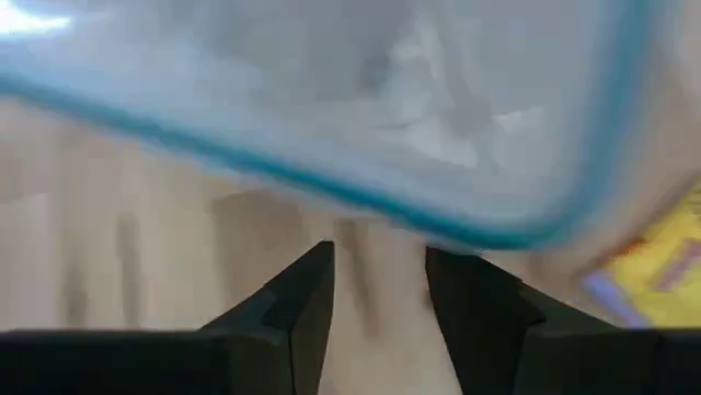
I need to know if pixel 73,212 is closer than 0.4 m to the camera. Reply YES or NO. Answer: YES
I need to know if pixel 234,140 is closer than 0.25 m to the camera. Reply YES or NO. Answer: YES
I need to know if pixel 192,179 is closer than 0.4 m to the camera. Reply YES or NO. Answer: YES
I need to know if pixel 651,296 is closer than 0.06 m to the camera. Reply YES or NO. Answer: NO
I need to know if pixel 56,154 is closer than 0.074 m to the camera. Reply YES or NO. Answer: NO
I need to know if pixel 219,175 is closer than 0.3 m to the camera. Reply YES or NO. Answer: YES
